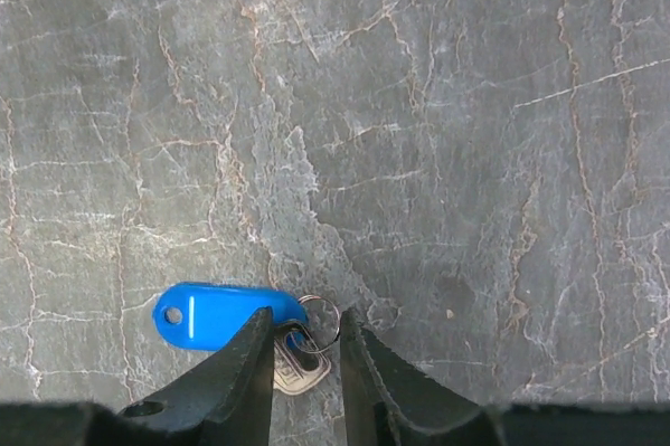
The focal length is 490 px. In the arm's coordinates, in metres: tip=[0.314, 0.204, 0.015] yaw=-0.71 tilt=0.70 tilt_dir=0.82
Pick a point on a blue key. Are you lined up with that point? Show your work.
Blue key: at (204, 311)
Spot straight below the gripper: (306, 310)
Offset right in the picture ≈ -0.033 m
Offset up in the picture ≈ 0.000 m
Picture right, in the arm's axes = (cos(yaw), sin(yaw)) = (cos(-0.71), sin(-0.71)) = (0.758, -0.652)
Picture up, in the arm's axes = (-sin(yaw), cos(yaw)) = (0.652, 0.758)
Move = offset right · picture right + offset up · picture up = -0.033 · (0.758, -0.652) + 0.000 · (0.652, 0.758) = (-0.025, 0.022) m
Target = tip + move = (0.314, 0.204) + (-0.025, 0.022) = (0.289, 0.226) m
Length of the move = √((-0.025)² + 0.022²) = 0.033 m
Lined up (within 0.02 m)? 0.033 ≥ 0.02, so no
